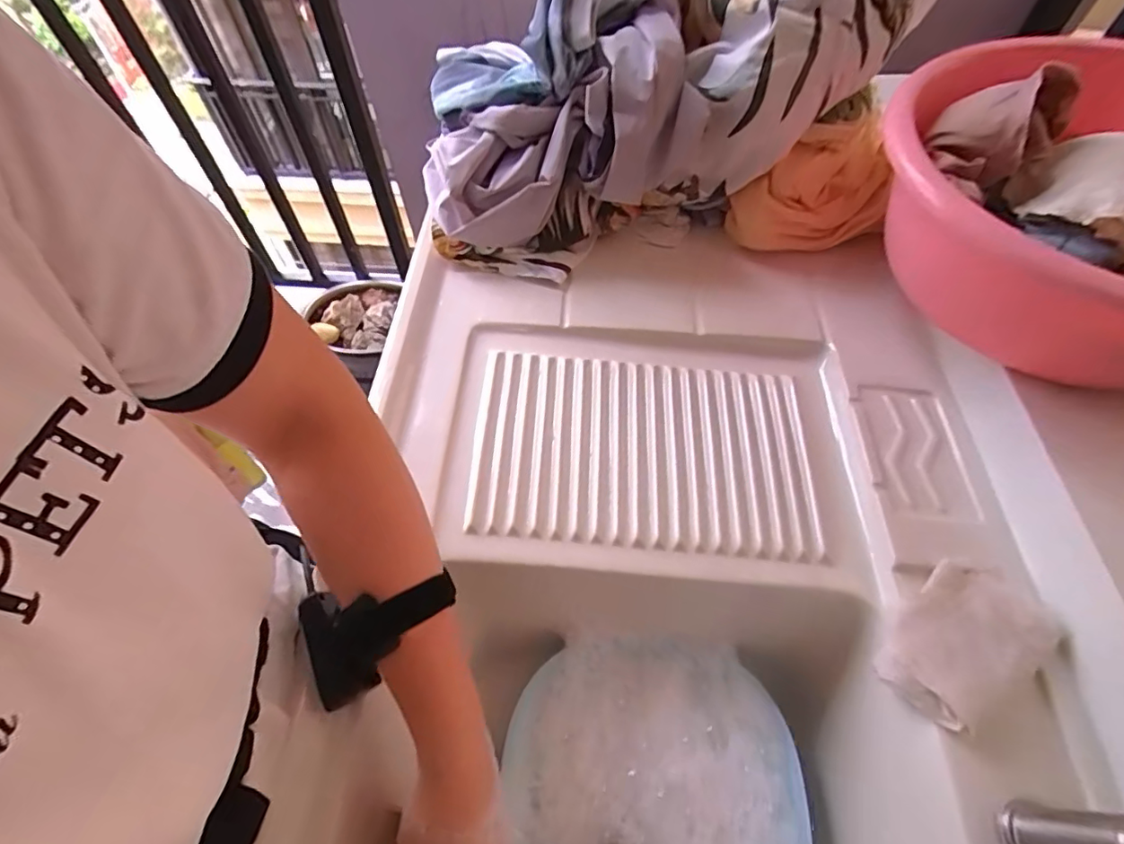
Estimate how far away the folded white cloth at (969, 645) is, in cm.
37.5
